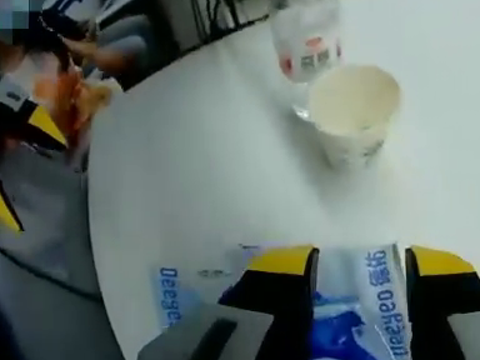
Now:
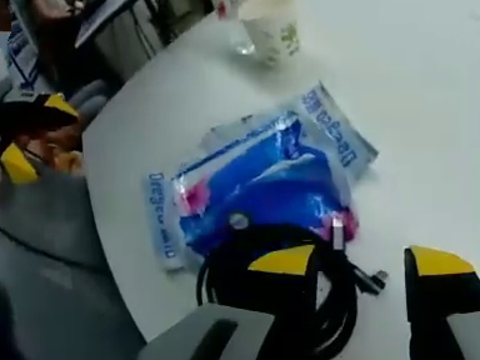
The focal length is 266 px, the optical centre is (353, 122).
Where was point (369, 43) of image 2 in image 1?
[463, 172]
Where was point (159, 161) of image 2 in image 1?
[173, 233]
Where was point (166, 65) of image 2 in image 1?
[206, 77]
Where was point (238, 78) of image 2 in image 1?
[289, 159]
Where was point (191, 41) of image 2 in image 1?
[242, 54]
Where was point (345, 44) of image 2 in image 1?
[435, 164]
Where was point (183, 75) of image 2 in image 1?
[220, 110]
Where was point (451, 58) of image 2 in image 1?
out of view
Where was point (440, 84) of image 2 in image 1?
out of view
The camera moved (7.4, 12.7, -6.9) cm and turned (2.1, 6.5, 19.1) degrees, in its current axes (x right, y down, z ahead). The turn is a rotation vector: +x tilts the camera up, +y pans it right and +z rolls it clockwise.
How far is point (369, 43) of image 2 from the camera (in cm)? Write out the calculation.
In image 1: (463, 172)
Lens distortion: too large to triangulate
Depth ≈ 32.7 cm
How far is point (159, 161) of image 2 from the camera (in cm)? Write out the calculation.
In image 1: (173, 233)
Lens distortion: too large to triangulate
Depth ≈ 24.6 cm
